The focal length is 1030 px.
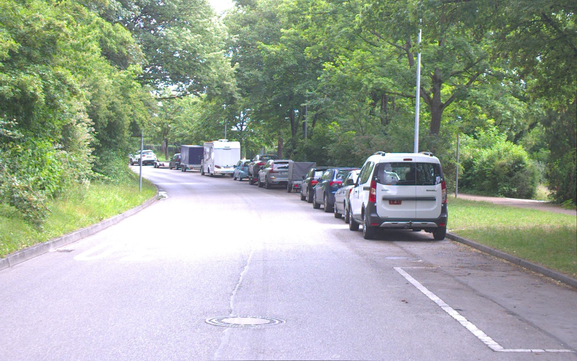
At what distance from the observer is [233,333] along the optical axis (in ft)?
30.9

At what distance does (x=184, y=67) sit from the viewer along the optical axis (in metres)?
51.6

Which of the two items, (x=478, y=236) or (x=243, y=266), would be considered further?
(x=478, y=236)

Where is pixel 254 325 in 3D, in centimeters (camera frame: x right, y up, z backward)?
(-31, -141, -982)

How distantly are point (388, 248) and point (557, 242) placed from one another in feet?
10.5

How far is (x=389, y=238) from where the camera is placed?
22.2 meters

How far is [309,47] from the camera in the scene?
5350 cm

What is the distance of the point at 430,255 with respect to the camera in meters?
17.9

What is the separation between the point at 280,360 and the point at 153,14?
154 ft

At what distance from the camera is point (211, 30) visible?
1970 inches

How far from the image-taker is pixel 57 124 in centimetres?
2637

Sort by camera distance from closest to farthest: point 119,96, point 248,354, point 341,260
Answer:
point 248,354 → point 341,260 → point 119,96

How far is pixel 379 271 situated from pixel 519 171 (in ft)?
104

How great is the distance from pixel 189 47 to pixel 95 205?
2260cm

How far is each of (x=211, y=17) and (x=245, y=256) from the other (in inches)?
1429

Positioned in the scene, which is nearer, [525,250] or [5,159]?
[525,250]

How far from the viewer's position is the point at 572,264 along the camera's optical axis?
14616mm

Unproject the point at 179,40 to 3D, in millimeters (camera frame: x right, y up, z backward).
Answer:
(-4925, 6259, -47472)

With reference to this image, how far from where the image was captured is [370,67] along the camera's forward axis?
39142 millimetres

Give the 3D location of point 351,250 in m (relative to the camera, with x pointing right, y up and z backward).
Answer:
(1.18, -1.33, -18.68)

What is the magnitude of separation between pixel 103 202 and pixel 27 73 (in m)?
7.08

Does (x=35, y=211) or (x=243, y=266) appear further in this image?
(x=35, y=211)

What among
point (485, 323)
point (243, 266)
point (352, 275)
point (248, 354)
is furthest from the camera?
point (243, 266)
